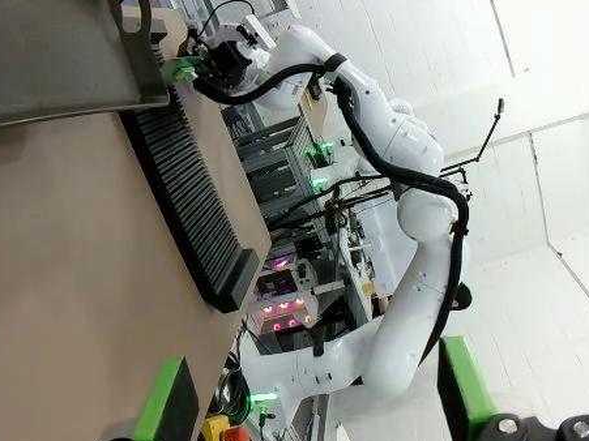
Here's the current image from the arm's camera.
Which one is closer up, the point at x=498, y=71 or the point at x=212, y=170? The point at x=212, y=170.
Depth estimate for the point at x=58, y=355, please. 0.40 meters.
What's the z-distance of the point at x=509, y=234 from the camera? 4.54 meters.
